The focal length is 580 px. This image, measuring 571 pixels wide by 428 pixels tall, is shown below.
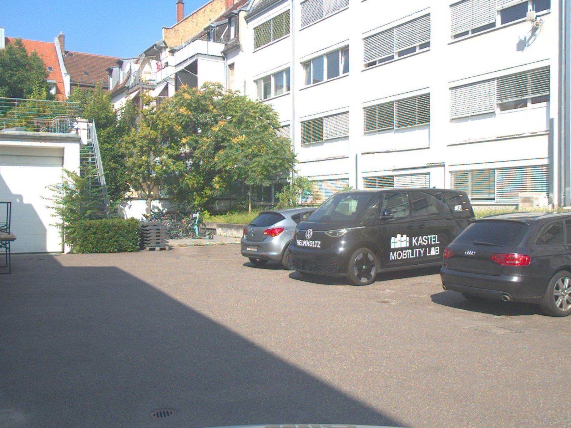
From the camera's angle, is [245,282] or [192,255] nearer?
[245,282]

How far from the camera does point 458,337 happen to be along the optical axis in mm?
6913

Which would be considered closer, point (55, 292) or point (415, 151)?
point (55, 292)

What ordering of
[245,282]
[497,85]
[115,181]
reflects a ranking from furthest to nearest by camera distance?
1. [115,181]
2. [497,85]
3. [245,282]

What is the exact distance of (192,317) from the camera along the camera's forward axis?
813 cm

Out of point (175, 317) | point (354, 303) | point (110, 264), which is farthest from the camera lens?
point (110, 264)

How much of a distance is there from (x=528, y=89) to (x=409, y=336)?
15.3m

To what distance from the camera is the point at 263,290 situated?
10.9 meters

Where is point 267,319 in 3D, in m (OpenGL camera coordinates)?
(-0.24, -1.39, -7.92)

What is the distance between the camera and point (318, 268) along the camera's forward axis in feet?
39.2

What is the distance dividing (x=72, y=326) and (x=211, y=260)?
9.61m

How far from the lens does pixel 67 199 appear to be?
20.2 metres

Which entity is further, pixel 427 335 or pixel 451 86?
pixel 451 86

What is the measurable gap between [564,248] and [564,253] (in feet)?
0.19

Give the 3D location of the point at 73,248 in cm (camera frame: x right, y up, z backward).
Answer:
(-762, -118, -2067)

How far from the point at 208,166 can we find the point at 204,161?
0.34m

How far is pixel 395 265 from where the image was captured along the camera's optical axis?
12.0m

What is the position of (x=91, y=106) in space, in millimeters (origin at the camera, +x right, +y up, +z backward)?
(-10487, 5534, -31087)

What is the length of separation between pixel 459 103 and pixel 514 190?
402 centimetres

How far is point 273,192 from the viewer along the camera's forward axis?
34074 mm

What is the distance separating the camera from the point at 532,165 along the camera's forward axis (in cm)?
1952

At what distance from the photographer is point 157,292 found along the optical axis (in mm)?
10469

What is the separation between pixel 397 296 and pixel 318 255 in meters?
1.96
